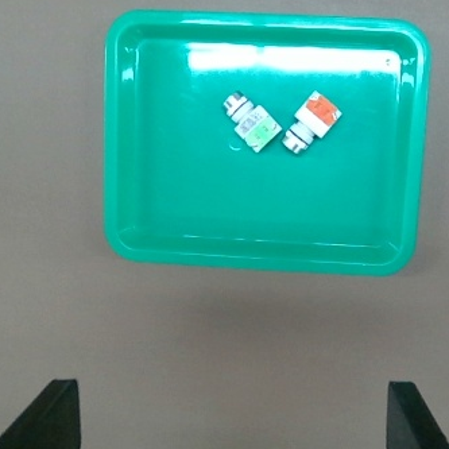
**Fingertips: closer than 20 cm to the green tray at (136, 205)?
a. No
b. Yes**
a

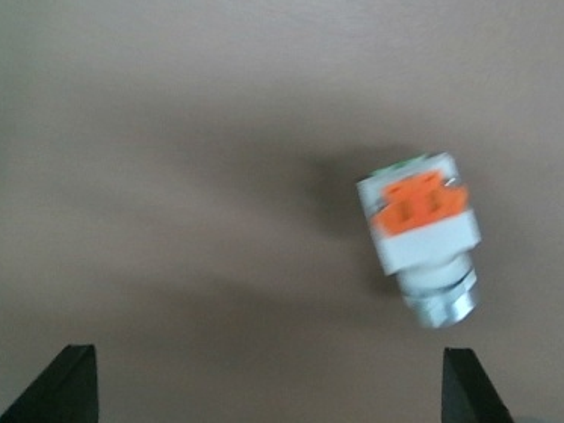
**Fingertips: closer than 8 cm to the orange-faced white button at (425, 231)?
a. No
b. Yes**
a

